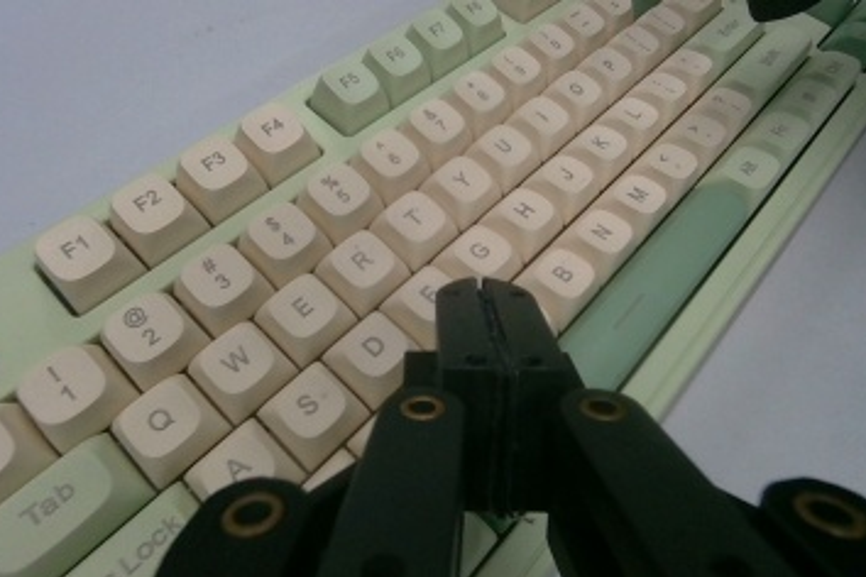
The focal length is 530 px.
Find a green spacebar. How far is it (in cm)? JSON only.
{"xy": [607, 338], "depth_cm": 12.8}
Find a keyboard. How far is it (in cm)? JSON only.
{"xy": [583, 150], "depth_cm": 15.9}
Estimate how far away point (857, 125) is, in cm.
18.4
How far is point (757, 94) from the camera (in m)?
0.178
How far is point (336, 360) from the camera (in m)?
0.119
